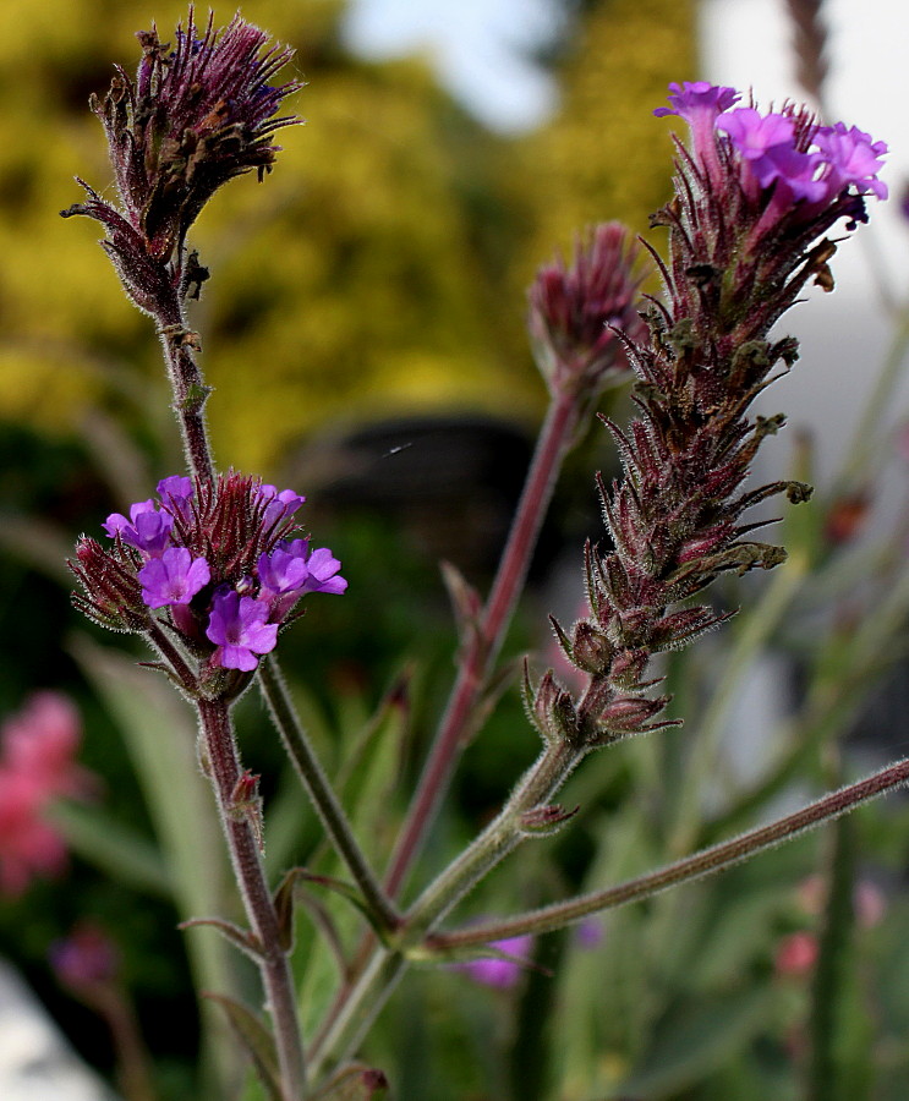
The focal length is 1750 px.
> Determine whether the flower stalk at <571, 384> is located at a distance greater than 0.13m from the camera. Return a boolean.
True
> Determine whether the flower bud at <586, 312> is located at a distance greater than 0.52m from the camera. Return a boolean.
False
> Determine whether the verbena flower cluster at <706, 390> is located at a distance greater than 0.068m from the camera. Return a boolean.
True
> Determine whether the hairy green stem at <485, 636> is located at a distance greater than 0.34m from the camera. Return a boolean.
False
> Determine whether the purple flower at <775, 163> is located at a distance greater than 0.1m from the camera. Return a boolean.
True
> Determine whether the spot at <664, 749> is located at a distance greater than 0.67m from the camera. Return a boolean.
False
